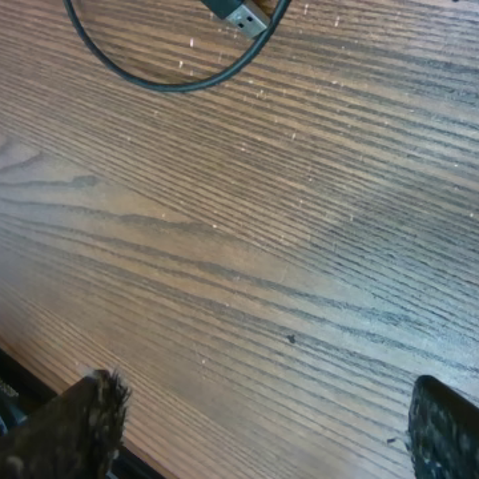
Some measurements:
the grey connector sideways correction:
Left 9 millimeters.
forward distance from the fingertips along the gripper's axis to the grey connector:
108 millimeters.
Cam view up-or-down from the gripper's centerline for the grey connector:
Up.
